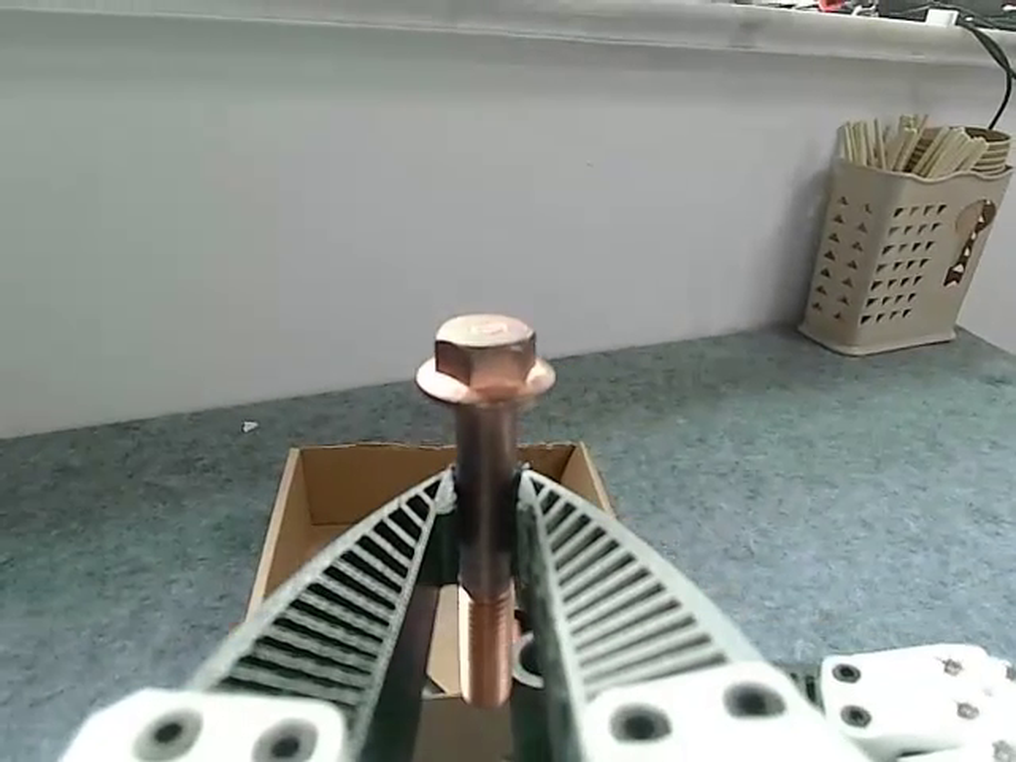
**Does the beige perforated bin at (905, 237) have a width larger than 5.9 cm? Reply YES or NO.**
YES

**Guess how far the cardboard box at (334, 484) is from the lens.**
The cardboard box at (334, 484) appears at a camera distance of 0.376 m.

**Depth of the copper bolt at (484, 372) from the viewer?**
In this image, the depth of the copper bolt at (484, 372) is roughly 0.110 m.

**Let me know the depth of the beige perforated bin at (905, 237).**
The depth of the beige perforated bin at (905, 237) is 0.597 m.

